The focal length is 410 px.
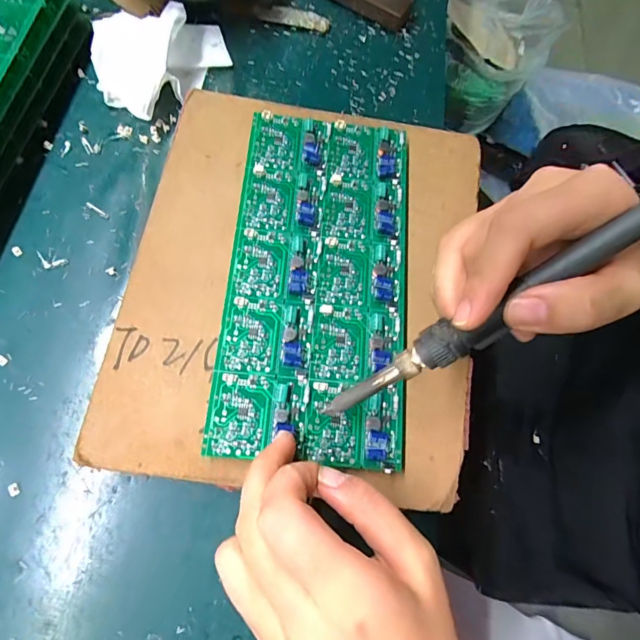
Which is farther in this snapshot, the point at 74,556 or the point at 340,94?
the point at 340,94

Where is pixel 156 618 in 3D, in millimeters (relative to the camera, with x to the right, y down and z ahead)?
(-86, 156, 214)

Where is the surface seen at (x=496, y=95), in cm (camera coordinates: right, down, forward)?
(28.1, -35.8, 65.6)

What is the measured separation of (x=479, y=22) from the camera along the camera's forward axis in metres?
0.729

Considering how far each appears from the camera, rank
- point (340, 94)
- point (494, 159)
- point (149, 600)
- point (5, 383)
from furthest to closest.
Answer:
point (494, 159) → point (340, 94) → point (5, 383) → point (149, 600)

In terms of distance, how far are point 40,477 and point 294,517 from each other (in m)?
0.166

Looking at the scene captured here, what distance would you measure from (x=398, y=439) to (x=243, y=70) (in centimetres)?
30.4

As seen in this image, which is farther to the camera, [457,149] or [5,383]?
[457,149]

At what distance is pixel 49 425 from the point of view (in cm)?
23.7

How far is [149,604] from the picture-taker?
21.6 cm

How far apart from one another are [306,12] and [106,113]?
0.628 feet

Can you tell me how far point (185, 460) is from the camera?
22.2cm

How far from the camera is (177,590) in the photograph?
220 millimetres

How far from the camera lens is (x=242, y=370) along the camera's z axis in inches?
9.02

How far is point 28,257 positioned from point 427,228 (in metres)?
0.263

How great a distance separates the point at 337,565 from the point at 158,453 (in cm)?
12.2

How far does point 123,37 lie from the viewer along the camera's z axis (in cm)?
30.6

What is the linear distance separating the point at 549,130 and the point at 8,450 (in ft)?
3.125

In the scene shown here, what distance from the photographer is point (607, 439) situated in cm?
30.8

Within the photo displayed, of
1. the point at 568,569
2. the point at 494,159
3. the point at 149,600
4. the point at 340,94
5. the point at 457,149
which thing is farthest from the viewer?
the point at 494,159

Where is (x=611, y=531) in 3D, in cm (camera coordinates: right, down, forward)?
(22.4, 16.3, 31.6)

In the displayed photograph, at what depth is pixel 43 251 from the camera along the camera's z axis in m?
0.267

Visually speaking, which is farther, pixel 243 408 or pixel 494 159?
pixel 494 159
